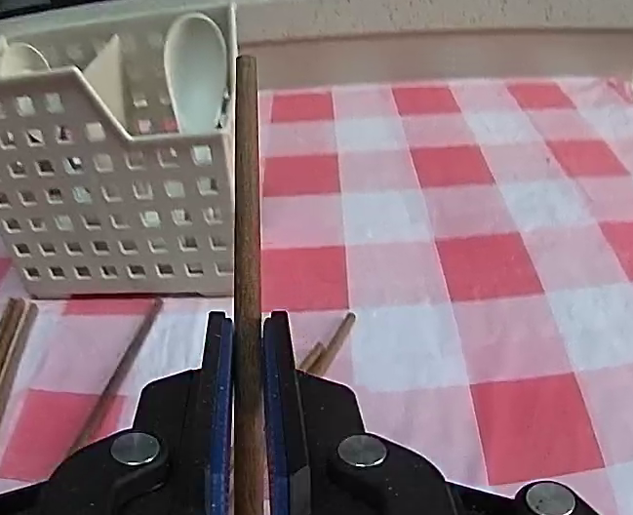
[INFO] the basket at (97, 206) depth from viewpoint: 30.1 cm
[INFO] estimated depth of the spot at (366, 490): 7.3 cm
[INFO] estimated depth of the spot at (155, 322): 33.1 cm
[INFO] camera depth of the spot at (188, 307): 34.0 cm
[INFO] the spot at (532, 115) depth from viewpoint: 50.0 cm
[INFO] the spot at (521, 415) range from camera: 26.8 cm
